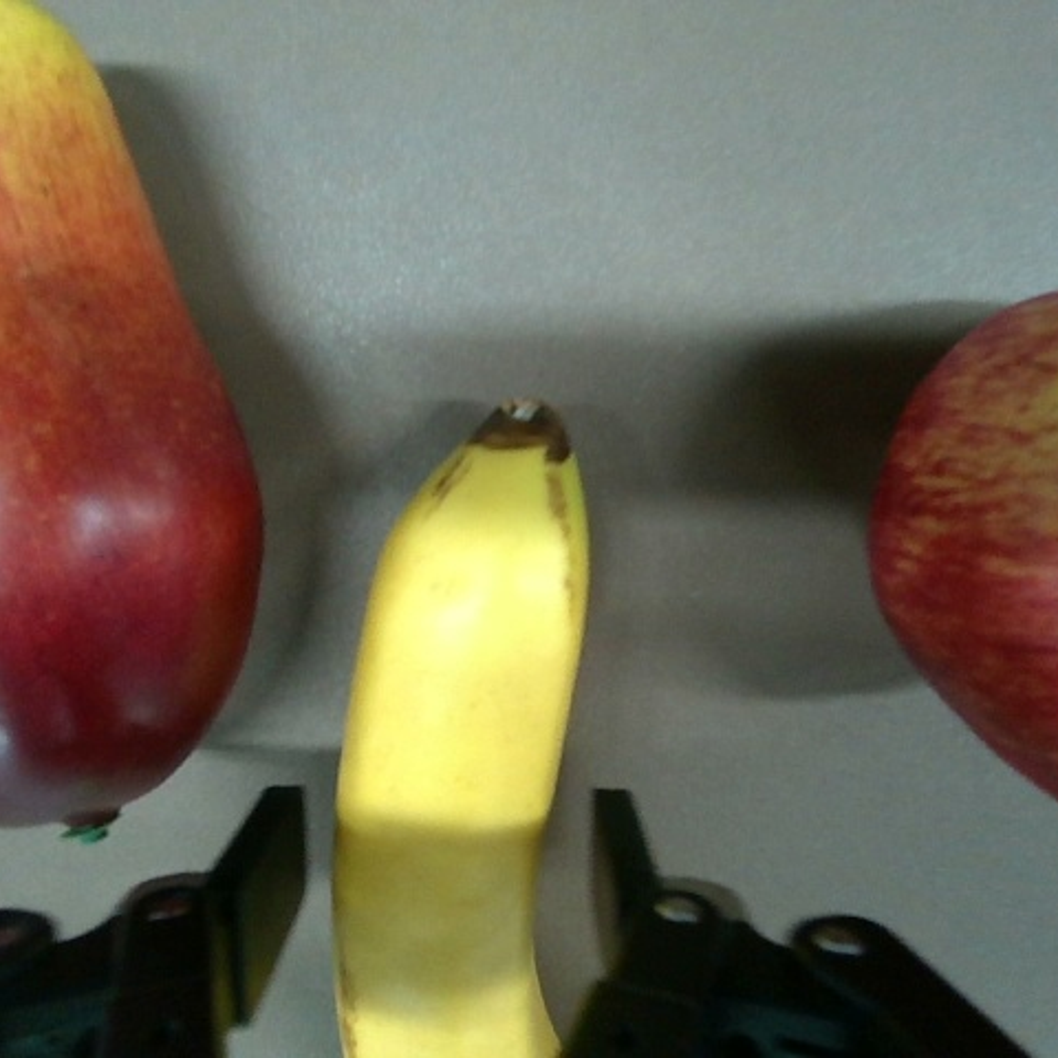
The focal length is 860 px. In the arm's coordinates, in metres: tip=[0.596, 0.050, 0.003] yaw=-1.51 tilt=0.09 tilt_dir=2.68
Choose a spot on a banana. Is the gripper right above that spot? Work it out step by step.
Banana: pixel (459, 752)
Where the gripper would land: (445, 861)
Offset right in the image ≈ 0.007 m
Offset up in the image ≈ 0.037 m
Image right, in the arm's axes = (cos(yaw), sin(yaw)) = (cos(-1.51), sin(-1.51)) = (0.061, -0.998)
Image up, in the arm's axes = (-sin(yaw), cos(yaw)) = (0.998, 0.061)
Move = offset right × image right + offset up × image up = 0.007 × (0.061, -0.998) + 0.037 × (0.998, 0.061) = (0.037, -0.005) m
Goal = tip + move = (0.596, 0.050) + (0.037, -0.005) = (0.633, 0.045) m
Length of the move = √(0.037² + (-0.005)²) = 0.037 m
Lined up (within 0.02 m)? 0.037 ≥ 0.02, so no
